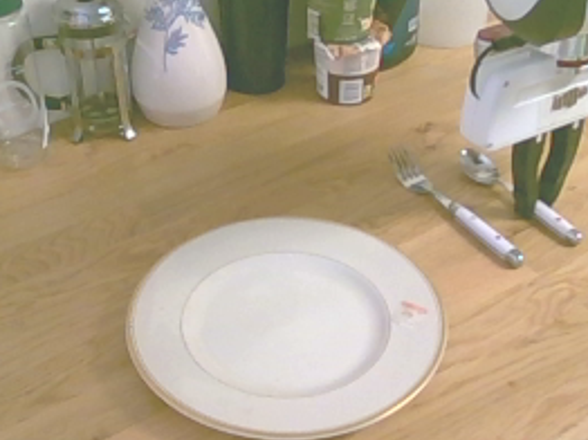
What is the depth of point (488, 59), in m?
0.720
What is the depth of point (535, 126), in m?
0.766
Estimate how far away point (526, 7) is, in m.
0.588
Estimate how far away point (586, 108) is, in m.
0.790
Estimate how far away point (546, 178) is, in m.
0.849
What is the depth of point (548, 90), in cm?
75.7
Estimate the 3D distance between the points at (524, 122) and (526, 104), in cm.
1.7
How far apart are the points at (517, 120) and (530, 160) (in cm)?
6.2
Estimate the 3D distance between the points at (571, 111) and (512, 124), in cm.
7.0
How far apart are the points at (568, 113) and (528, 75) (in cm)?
7.6
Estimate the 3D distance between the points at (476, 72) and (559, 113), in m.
0.106
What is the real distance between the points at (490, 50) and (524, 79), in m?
0.041
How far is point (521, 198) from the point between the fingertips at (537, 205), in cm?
3.0
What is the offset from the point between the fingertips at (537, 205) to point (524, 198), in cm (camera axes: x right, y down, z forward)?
-2.0, -0.6, -2.4
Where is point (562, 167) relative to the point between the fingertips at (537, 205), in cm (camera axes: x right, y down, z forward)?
1.5, -3.6, -2.6
